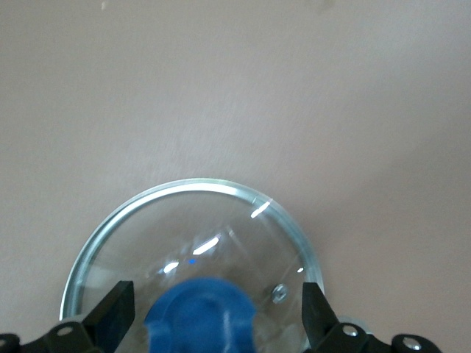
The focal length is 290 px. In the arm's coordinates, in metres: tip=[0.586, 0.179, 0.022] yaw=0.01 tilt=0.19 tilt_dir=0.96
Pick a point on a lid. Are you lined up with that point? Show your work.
Lid: at (193, 240)
Where the gripper would land: (219, 287)
Offset right in the picture ≈ -0.016 m
Offset up in the picture ≈ 0.023 m
Picture right, in the arm's axes = (cos(yaw), sin(yaw)) = (cos(0.01), sin(0.01)) = (1.000, 0.010)
Picture up, in the arm's axes = (-sin(yaw), cos(yaw)) = (-0.010, 1.000)
Move = offset right * picture right + offset up * picture up = -0.016 * (1.000, 0.010) + 0.023 * (-0.010, 1.000) = (-0.016, 0.023) m
New position = tip + move = (0.586, 0.179) + (-0.016, 0.023) = (0.570, 0.202) m
Length of the move = sqrt((-0.016)^2 + 0.023^2) = 0.028 m
Lined up (within 0.02 m)? 0.028 >= 0.02, so no
